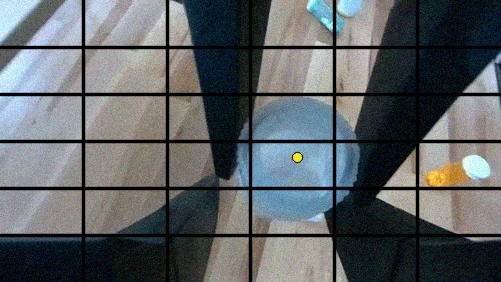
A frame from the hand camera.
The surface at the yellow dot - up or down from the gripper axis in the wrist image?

up

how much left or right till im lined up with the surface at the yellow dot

0.3 centimeters to the right

